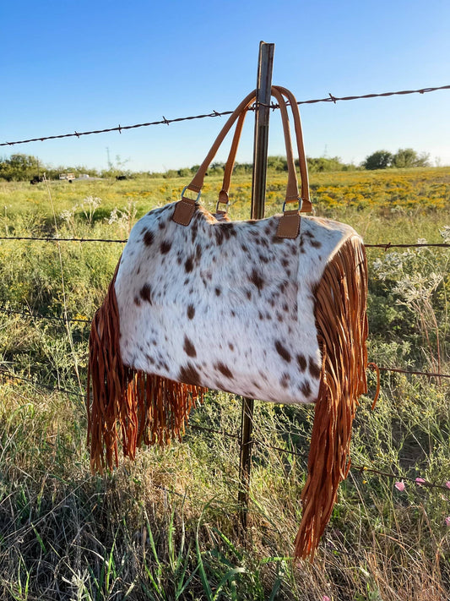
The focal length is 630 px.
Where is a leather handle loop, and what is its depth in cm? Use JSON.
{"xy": [232, 153], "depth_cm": 168.7}
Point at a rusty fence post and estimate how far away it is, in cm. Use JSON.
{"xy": [255, 214], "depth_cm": 178.2}
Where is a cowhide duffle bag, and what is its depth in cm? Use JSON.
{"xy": [233, 323], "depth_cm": 148.6}
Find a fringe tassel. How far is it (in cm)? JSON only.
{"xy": [335, 386], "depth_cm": 142.2}
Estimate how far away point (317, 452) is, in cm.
145.8
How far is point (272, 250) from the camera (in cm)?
145.1
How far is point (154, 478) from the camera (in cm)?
216.7
